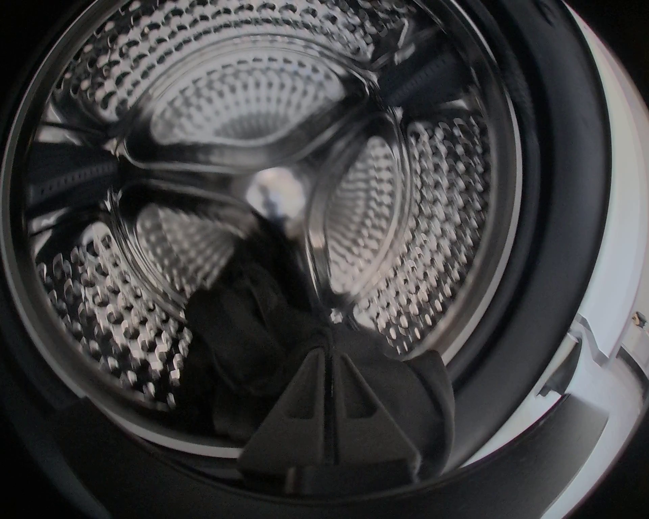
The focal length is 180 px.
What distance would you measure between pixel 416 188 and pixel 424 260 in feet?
0.429

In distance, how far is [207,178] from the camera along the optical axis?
176 mm

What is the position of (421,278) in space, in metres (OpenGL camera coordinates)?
(0.161, -0.033, -0.270)

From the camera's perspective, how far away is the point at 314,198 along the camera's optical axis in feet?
0.733

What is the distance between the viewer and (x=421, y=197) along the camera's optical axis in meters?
0.281

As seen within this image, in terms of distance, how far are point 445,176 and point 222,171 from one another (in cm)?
31.1

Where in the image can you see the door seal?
(561, 203)

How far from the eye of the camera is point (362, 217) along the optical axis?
0.325 m

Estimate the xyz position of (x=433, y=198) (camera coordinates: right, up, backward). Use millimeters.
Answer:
(182, 101, -255)

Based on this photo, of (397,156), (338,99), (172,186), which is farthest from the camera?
(397,156)

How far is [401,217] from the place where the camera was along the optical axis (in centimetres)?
32.6

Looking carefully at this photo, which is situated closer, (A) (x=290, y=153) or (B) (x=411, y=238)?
(A) (x=290, y=153)

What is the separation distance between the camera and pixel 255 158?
0.599 ft

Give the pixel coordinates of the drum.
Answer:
(237, 115)

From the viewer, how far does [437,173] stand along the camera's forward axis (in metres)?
0.232

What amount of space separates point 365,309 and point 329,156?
0.893ft

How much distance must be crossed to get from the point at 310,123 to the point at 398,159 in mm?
180

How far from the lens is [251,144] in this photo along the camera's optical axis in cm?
17.9

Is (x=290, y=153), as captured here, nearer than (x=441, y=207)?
Yes
